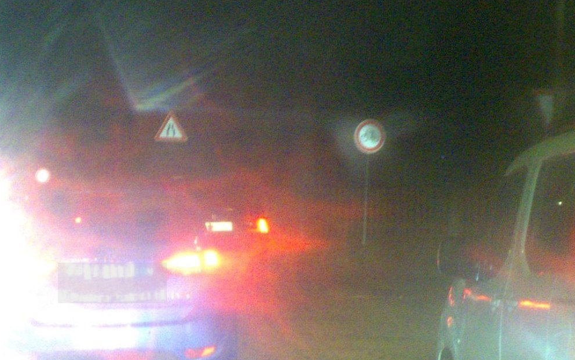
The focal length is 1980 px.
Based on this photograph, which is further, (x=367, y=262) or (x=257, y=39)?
(x=257, y=39)

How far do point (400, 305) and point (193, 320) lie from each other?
2378 centimetres

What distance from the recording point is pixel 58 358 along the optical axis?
40.6 ft

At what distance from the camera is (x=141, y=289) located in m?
12.5

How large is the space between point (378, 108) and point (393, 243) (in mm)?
2468

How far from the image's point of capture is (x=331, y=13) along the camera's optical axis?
1416 inches

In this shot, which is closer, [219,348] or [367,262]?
[219,348]

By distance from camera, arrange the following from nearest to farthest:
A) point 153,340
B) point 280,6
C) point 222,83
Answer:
point 153,340 → point 280,6 → point 222,83

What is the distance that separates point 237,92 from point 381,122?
14.0 meters

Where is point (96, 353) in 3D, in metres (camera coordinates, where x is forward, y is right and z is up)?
(12.43, -1.20, -1.08)

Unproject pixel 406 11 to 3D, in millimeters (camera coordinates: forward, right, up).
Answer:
(35871, 2141, 3001)

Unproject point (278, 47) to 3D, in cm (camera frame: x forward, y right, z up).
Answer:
(4294, -20, 284)

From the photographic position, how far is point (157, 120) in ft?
163

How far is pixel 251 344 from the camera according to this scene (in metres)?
12.6

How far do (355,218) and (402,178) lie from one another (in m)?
1.13

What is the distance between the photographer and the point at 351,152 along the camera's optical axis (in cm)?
3621

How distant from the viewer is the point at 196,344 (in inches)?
492

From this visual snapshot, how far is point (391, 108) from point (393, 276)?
3035mm

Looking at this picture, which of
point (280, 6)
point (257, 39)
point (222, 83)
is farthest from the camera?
point (222, 83)

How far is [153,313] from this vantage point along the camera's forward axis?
12.5 m

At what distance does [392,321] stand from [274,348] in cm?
2366

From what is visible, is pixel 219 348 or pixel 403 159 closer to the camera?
pixel 219 348

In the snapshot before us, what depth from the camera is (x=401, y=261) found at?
119ft
